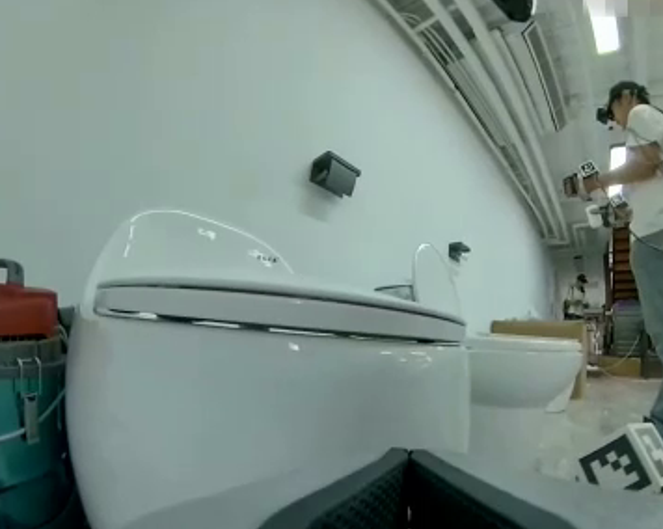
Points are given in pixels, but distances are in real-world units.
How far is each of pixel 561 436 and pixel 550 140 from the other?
11.002 ft

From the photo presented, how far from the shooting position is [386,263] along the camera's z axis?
1.388 metres

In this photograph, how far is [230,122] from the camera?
97.4 cm

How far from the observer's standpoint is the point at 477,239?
7.164 feet

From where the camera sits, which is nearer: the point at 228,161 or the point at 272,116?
the point at 228,161

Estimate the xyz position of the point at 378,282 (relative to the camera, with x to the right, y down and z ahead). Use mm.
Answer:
(224, 82, 1337)

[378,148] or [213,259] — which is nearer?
[213,259]

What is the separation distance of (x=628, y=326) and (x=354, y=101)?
16.463ft

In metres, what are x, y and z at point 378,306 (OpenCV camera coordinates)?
(0.024, 0.021, 0.143)

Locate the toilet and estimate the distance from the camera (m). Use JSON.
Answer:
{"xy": [261, 384], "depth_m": 0.126}

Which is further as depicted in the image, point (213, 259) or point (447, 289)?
point (447, 289)

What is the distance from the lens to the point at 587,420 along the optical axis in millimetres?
959

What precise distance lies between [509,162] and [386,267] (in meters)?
2.644

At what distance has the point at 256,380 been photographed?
12.6cm

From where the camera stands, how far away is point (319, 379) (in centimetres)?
12.9

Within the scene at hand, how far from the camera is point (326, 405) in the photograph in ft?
0.418

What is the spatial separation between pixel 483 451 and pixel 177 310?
2.972 ft

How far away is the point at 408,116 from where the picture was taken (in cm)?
169.4
